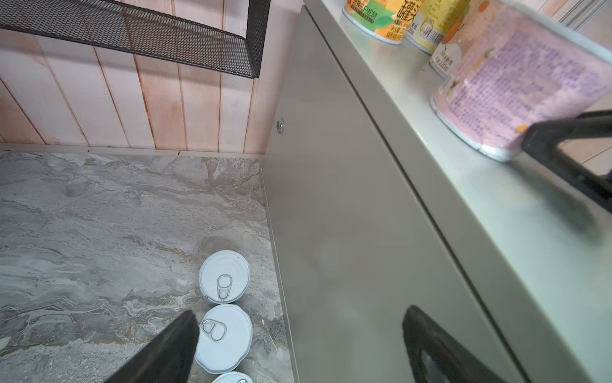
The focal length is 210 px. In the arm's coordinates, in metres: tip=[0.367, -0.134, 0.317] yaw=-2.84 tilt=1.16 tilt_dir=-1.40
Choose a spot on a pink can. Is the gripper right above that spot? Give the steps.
Pink can: pixel (534, 72)
Going straight down, the gripper lands at: (238, 366)
Error right in the picture ≈ 0.110 m
Error up in the picture ≈ 0.103 m
Picture right, in the arm's axes = (cos(yaw), sin(yaw)) = (cos(-2.84), sin(-2.84)) = (-0.955, -0.297)
Picture up, in the arm's axes = (-sin(yaw), cos(yaw)) = (0.297, -0.955)
Move = error right * picture right + error up * picture up = 0.110 * (-0.955, -0.297) + 0.103 * (0.297, -0.955) = (-0.074, -0.131) m
Goal = tip + move = (0.367, -0.134) + (-0.074, -0.131) = (0.293, -0.265) m
Distance to move = sqrt((-0.074)^2 + (-0.131)^2) = 0.150 m
Lined up (within 0.02 m)? 0.150 >= 0.02, so no
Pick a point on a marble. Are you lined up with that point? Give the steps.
Marble: pixel (113, 226)
Going straight down, the gripper lands at: (238, 366)
Error right in the picture ≈ -0.240 m
Error up in the picture ≈ 0.181 m
Picture right, in the arm's axes = (cos(yaw), sin(yaw)) = (cos(-2.84), sin(-2.84)) = (-0.955, -0.297)
Picture up, in the arm's axes = (-sin(yaw), cos(yaw)) = (0.297, -0.955)
Move = error right * picture right + error up * picture up = -0.240 * (-0.955, -0.297) + 0.181 * (0.297, -0.955) = (0.283, -0.102) m
Goal = tip + move = (0.367, -0.134) + (0.283, -0.102) = (0.650, -0.236) m
Distance to move = sqrt(0.283^2 + (-0.102)^2) = 0.301 m
Lined up (within 0.02 m)? 0.301 >= 0.02, so no
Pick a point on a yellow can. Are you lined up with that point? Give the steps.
Yellow can: pixel (383, 18)
Going straight down, the gripper lands at: (238, 366)
Error right in the picture ≈ 0.067 m
Error up in the picture ≈ 0.237 m
Picture right, in the arm's axes = (cos(yaw), sin(yaw)) = (cos(-2.84), sin(-2.84)) = (-0.955, -0.297)
Picture up, in the arm's axes = (-sin(yaw), cos(yaw)) = (0.297, -0.955)
Move = error right * picture right + error up * picture up = 0.067 * (-0.955, -0.297) + 0.237 * (0.297, -0.955) = (0.006, -0.246) m
Goal = tip + move = (0.367, -0.134) + (0.006, -0.246) = (0.373, -0.380) m
Distance to move = sqrt(0.006^2 + (-0.246)^2) = 0.246 m
Lined up (within 0.02 m)? 0.246 >= 0.02, so no
